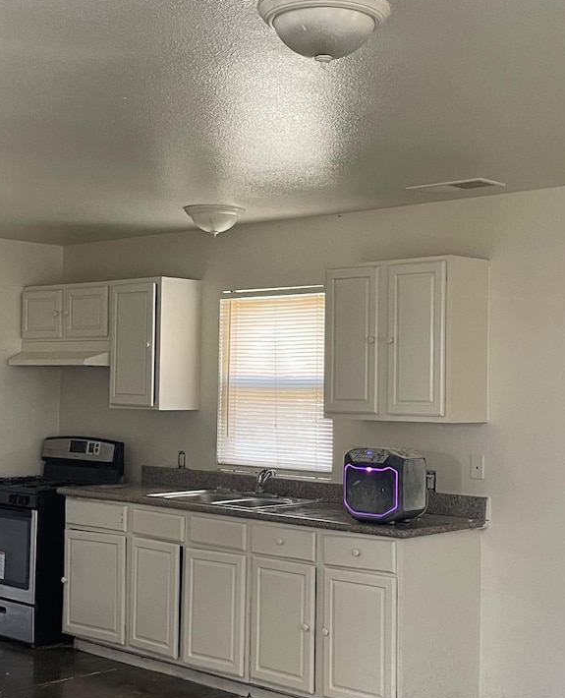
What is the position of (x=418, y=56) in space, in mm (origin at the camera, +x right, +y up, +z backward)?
(378, 814, -2857)

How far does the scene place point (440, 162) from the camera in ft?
13.8

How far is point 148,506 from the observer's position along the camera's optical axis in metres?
5.50

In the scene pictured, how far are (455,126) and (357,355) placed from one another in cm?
167

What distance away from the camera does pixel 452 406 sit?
15.4 ft

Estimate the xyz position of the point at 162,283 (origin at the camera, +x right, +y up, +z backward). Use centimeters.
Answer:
(-69, 38, -595)

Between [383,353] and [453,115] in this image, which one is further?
[383,353]

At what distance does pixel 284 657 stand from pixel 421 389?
4.56 feet

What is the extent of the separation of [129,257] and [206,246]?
2.20 ft

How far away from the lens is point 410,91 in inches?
126

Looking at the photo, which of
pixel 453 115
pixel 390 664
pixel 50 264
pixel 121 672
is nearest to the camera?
pixel 453 115

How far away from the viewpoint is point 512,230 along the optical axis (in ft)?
15.8

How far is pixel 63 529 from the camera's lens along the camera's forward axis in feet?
19.8

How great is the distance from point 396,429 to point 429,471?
30cm

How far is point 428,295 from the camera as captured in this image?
188 inches

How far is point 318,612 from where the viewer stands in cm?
469

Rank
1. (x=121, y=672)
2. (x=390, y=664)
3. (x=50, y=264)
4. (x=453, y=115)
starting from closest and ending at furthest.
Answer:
1. (x=453, y=115)
2. (x=390, y=664)
3. (x=121, y=672)
4. (x=50, y=264)

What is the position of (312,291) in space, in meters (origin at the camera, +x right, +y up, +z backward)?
(0.17, 0.31, -5.63)

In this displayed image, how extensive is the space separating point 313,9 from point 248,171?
6.78 feet

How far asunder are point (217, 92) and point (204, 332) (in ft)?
9.87

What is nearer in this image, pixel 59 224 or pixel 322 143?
pixel 322 143

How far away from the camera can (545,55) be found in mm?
2835

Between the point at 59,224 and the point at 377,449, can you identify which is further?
the point at 59,224
